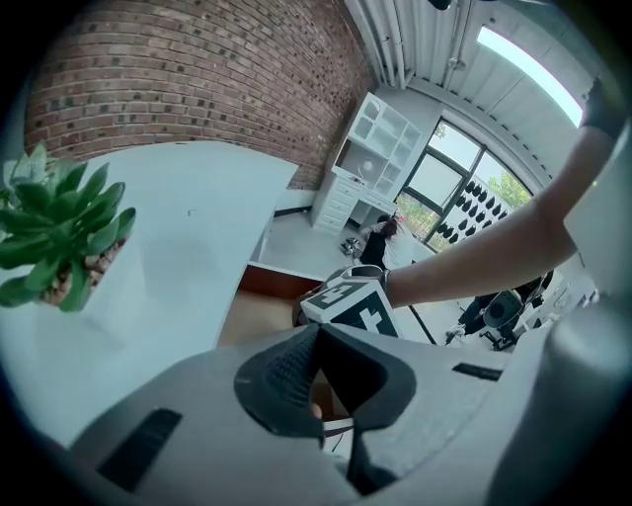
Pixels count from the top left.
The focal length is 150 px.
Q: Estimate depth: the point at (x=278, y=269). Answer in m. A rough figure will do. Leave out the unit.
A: 0.33
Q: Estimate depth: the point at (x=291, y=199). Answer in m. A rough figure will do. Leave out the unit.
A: 1.95
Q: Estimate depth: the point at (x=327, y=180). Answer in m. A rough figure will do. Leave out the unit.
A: 1.94
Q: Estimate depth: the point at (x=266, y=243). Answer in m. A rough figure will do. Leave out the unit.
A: 1.37
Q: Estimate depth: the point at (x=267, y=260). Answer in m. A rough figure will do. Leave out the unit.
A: 1.21
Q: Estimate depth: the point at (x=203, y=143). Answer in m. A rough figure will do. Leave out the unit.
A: 0.57
